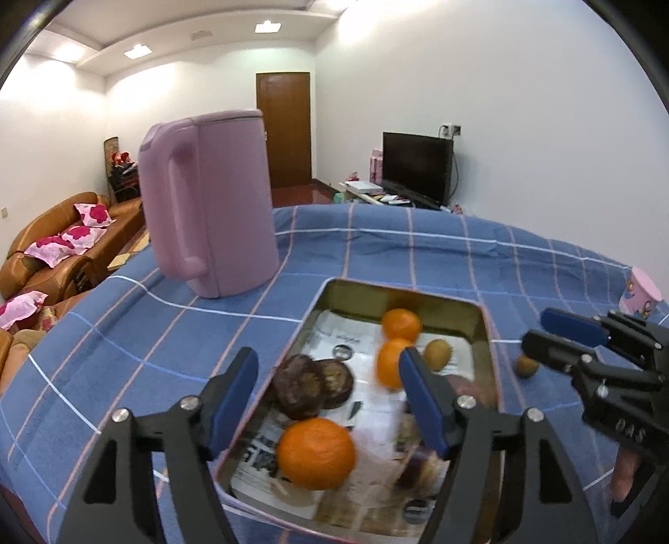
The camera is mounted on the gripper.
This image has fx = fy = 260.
Does the photo show a tin? Return JSON.
=> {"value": true}
Please compute the straight-line distance between pixel (463,167) and the big orange at (316,454). Use cm. Return JSON.
=> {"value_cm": 175.2}
Pixel (483,228) or the brown door: which one is farther away from the camera? Return JSON.
=> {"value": "brown door"}
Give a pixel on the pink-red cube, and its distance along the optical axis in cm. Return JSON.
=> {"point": null, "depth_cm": null}
